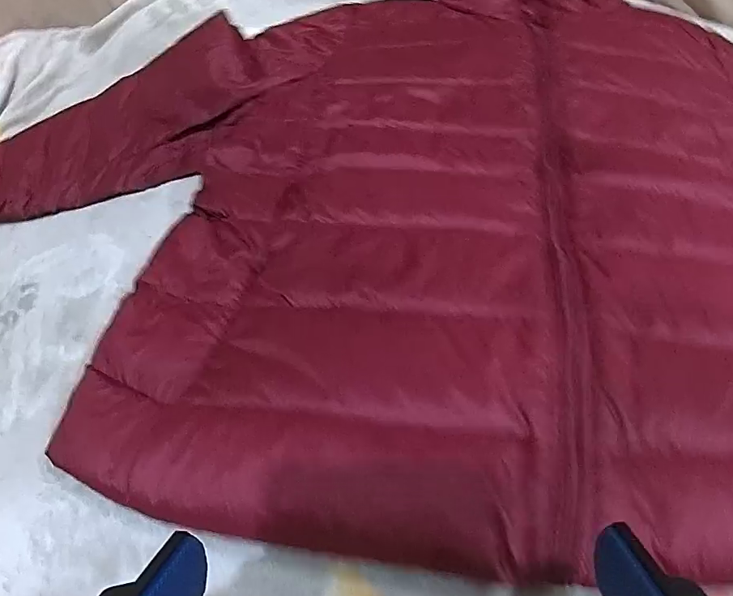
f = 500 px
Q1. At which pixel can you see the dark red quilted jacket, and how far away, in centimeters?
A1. 479,283, 25.3 cm

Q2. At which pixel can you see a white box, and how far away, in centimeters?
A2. white box not found

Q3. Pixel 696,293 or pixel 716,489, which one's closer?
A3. pixel 716,489

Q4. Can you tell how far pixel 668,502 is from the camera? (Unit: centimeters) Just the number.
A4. 16.5

